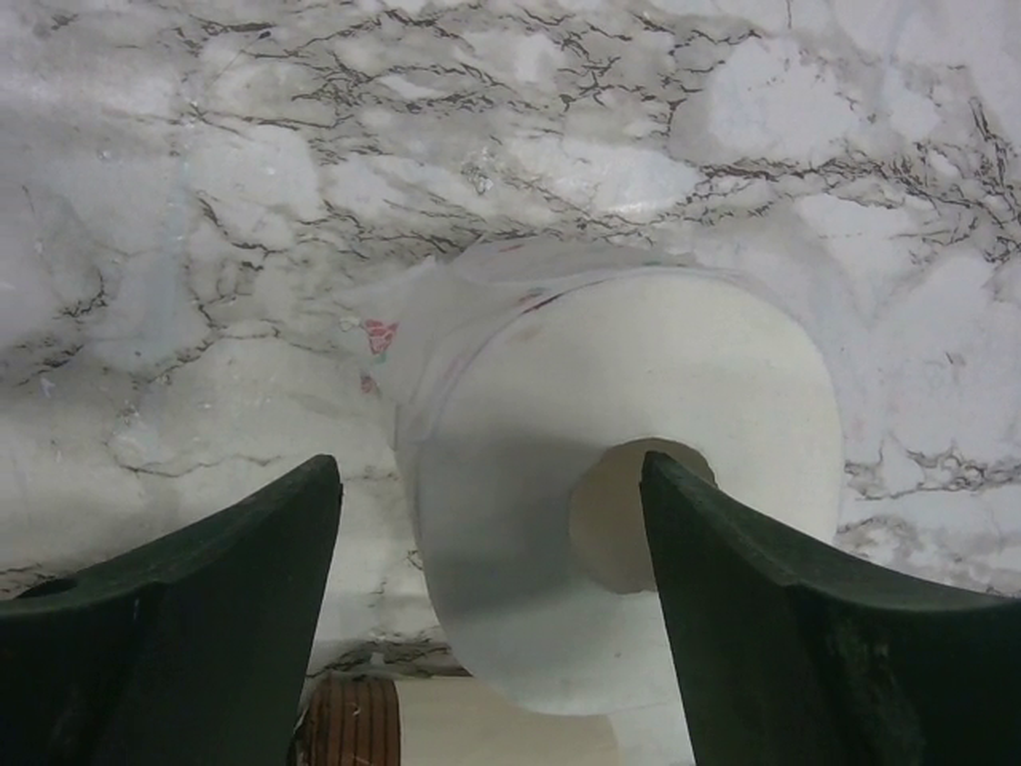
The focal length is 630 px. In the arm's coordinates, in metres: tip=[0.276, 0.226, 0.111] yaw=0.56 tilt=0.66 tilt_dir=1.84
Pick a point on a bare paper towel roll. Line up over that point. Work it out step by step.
Bare paper towel roll: pixel (540, 358)
Going straight down, the gripper lands at: (489, 469)
Error right in the picture ≈ 0.006 m
Error up in the picture ≈ 0.030 m
Picture right, in the arm's axes = (cos(yaw), sin(yaw)) = (cos(0.56), sin(0.56)) = (0.847, 0.531)
Picture up, in the arm's axes = (-sin(yaw), cos(yaw)) = (-0.531, 0.847)
Move = error right * picture right + error up * picture up = 0.006 * (0.847, 0.531) + 0.030 * (-0.531, 0.847) = (-0.011, 0.029) m
Goal = tip + move = (0.276, 0.226) + (-0.011, 0.029) = (0.265, 0.255) m
Length of the move = sqrt((-0.011)^2 + 0.029^2) = 0.031 m
Lined up before moving (within 0.02 m)? 0.031 >= 0.02, so no
